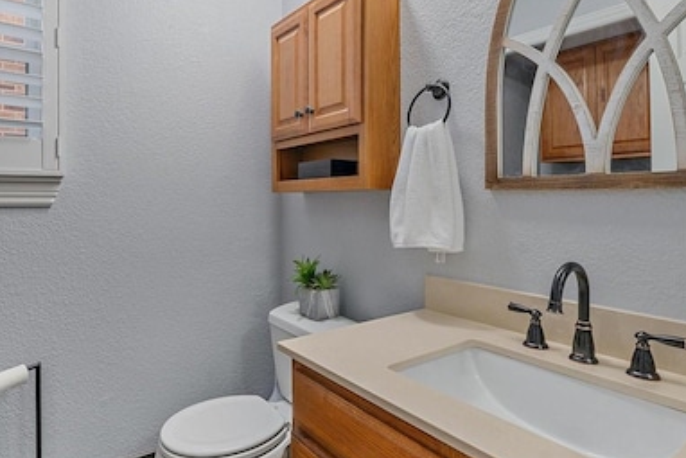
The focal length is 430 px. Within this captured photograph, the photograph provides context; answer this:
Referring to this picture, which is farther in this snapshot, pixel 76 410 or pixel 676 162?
pixel 76 410

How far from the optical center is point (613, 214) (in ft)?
3.37

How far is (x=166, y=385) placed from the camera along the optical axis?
178cm

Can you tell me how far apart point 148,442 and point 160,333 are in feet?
1.43

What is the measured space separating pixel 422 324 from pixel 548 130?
62cm

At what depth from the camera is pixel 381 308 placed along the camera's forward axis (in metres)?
1.61

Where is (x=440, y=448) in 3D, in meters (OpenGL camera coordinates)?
(0.15, -0.35, -0.75)

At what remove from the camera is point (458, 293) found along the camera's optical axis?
1.33 m

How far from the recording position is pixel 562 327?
1104 millimetres

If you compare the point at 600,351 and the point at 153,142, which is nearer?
the point at 600,351

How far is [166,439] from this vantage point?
135cm

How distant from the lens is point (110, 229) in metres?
1.61

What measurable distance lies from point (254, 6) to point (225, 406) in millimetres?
1718

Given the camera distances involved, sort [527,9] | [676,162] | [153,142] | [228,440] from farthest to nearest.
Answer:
[153,142] > [228,440] > [527,9] > [676,162]

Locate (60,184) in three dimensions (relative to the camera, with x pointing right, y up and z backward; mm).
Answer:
(-1033, 167, -1472)

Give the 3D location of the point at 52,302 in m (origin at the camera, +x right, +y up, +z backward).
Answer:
(-1.06, -0.26, -1.50)

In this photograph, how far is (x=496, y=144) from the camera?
3.97ft

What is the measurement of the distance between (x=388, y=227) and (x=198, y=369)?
1045 millimetres

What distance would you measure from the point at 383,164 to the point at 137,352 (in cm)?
122

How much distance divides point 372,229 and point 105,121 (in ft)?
3.63

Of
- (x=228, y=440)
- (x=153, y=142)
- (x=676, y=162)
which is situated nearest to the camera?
(x=676, y=162)

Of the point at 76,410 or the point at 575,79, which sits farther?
the point at 76,410

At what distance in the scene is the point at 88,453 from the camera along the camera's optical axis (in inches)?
63.3
